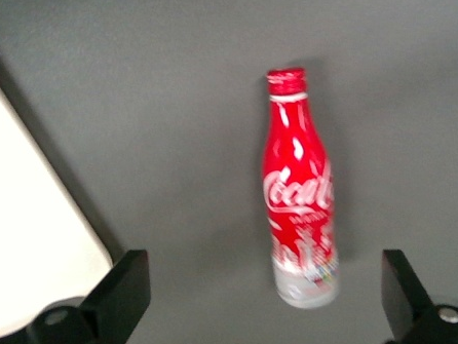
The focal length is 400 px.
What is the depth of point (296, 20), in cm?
30.0
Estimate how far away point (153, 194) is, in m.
0.328
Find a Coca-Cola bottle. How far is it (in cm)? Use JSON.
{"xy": [298, 193], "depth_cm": 27.7}
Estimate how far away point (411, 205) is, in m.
0.342
